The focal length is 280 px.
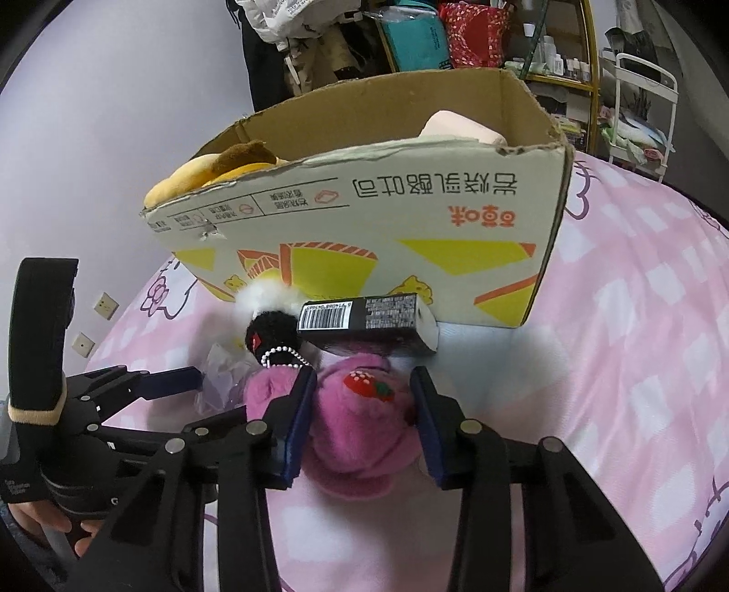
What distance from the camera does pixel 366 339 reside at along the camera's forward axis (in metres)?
0.133

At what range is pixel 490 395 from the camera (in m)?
0.132

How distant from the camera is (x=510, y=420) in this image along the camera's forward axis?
0.121 metres

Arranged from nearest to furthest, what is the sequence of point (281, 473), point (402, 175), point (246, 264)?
point (281, 473) < point (402, 175) < point (246, 264)

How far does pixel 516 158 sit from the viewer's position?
67 mm

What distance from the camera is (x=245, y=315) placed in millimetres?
172

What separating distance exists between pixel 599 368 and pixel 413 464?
0.118 meters

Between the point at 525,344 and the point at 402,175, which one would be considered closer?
the point at 402,175

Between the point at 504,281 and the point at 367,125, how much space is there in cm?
17.0

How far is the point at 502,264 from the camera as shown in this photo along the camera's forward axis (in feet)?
0.353

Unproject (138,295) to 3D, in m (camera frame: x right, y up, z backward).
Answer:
(-0.356, 0.011, -0.343)

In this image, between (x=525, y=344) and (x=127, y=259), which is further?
(x=127, y=259)

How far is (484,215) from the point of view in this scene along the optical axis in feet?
0.294

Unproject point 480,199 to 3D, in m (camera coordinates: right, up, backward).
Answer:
(0.039, 0.035, -0.084)

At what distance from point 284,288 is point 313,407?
80 millimetres

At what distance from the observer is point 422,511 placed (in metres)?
0.108

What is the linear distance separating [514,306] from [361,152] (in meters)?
0.105

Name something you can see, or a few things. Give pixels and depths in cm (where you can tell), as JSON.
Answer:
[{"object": "black barcoded carton", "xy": [364, 323], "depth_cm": 12.7}, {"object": "white cart", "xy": [638, 105]}, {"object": "cardboard box", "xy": [377, 218], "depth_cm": 10.5}, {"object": "yellow plush", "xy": [213, 168], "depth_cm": 13.6}]
